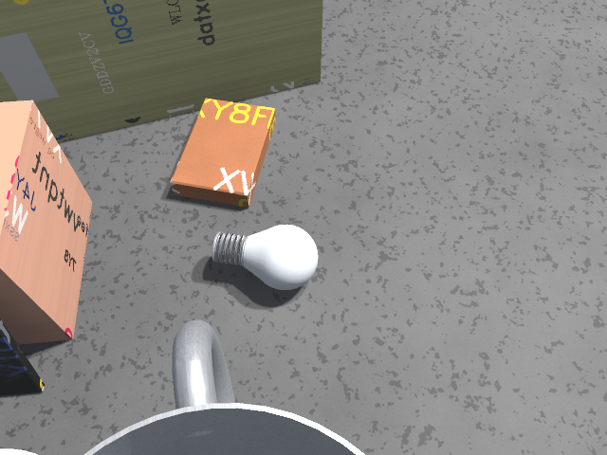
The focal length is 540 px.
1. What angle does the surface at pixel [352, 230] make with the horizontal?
0 degrees.
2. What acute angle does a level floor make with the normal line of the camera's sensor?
58 degrees.
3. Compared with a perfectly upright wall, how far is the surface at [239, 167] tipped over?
90 degrees.
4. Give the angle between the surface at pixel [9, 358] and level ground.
75 degrees.
